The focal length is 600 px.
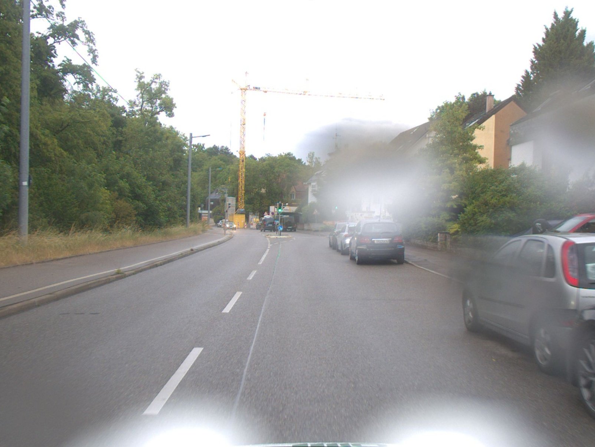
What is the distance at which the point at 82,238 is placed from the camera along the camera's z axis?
25017mm

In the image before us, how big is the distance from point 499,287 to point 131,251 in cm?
2180

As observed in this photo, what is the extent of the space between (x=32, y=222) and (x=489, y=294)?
65.6 ft

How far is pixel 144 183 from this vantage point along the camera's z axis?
3910 centimetres

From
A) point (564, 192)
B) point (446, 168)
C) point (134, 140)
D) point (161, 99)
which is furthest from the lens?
point (161, 99)

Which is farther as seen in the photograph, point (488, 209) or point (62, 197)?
point (62, 197)

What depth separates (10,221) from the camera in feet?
70.1

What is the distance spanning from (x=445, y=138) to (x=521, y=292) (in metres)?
32.0

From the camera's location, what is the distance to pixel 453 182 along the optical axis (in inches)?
1329

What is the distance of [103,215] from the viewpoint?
3133 cm

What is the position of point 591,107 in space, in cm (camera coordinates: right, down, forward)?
(1217, -457, 2466)

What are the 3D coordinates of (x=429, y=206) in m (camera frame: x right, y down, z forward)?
(8.37, -1.06, 37.96)

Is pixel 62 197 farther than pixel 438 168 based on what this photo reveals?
No

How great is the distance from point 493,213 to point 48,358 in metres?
17.9

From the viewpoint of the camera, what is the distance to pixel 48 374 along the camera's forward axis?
245 inches

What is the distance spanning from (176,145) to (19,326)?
65215mm

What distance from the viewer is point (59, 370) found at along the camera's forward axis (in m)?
6.34

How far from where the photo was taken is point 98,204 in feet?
98.5

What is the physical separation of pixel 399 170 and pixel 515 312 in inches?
2701

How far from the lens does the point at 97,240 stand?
1007 inches

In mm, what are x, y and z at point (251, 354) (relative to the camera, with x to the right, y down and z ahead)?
(-541, 1477, 7130)

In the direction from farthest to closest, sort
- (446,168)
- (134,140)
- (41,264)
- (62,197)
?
1. (134,140)
2. (446,168)
3. (62,197)
4. (41,264)

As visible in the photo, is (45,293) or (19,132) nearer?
(45,293)
